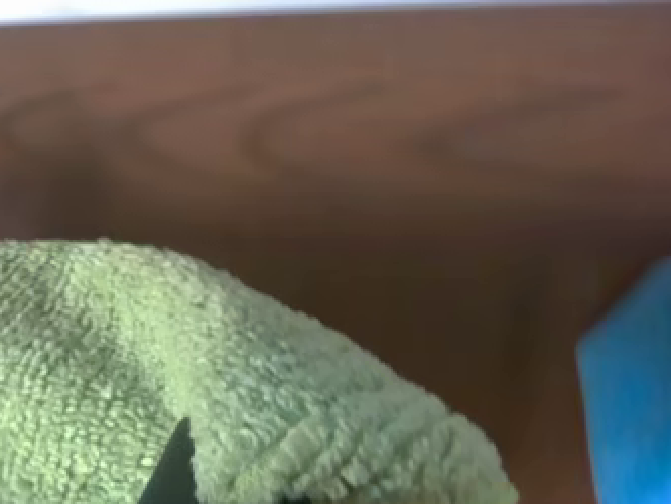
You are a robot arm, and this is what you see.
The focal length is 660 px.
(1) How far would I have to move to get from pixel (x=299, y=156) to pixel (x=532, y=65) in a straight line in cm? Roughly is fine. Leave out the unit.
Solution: 14
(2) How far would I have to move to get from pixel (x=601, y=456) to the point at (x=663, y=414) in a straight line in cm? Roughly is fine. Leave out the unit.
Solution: 3
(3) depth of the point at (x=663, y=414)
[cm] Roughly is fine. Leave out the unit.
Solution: 26
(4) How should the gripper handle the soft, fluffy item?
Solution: It should pinch a fold of the material gently and lift it slowly to avoid snagging the loops.
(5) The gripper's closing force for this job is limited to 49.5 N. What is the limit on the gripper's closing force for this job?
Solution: 49.5 N
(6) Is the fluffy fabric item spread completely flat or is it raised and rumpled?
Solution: It is raised and rumpled rather than spread completely flat.
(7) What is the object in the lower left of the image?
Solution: It is a light green fabric item with a fluffy texture, resembling a towel.
